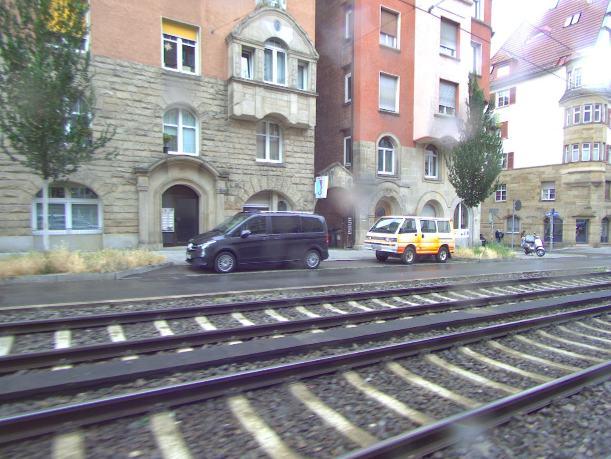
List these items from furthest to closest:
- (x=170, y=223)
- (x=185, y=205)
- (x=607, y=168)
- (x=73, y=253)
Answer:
(x=607, y=168), (x=185, y=205), (x=170, y=223), (x=73, y=253)

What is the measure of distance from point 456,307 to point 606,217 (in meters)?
40.8

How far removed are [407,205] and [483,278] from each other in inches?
479

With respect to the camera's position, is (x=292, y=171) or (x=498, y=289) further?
(x=292, y=171)

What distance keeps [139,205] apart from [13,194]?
3.95 metres

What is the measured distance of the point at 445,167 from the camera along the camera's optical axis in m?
24.5

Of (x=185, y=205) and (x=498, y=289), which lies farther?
(x=185, y=205)

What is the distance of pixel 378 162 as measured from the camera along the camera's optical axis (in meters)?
24.1

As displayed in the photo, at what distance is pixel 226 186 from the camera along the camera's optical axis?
16.3 metres

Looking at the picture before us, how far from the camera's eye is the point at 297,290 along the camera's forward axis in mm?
8066

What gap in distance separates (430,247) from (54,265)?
14050 millimetres

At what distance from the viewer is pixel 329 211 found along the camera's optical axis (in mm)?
22562

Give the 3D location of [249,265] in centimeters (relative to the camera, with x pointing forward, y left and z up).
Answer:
(1277, 191, -117)

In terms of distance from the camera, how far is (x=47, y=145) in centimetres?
1007

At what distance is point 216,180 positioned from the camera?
52.0ft

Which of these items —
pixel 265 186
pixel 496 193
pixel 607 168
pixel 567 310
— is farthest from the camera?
pixel 496 193

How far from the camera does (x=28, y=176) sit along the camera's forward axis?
488 inches

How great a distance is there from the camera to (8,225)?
1214 cm

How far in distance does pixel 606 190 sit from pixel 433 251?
104 ft

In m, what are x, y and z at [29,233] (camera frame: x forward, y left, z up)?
(12.54, 9.47, -0.14)

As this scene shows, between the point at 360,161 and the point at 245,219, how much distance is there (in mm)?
9148

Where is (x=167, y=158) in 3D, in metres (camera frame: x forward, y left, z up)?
(14.87, 5.50, 2.71)
